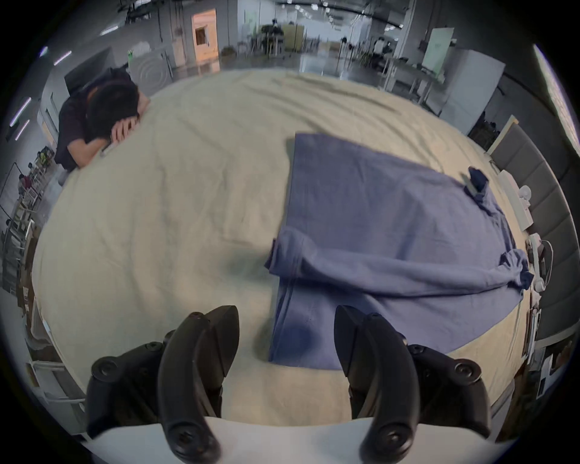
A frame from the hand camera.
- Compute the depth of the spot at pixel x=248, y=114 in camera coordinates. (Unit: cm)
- 28.2 cm
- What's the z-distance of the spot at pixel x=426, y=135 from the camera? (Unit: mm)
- 337 mm
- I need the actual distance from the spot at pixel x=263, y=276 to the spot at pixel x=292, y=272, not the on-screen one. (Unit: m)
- 0.026 m
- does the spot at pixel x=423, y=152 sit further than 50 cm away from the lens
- no
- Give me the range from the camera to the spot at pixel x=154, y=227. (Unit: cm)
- 16.4 cm
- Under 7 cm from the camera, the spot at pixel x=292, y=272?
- no
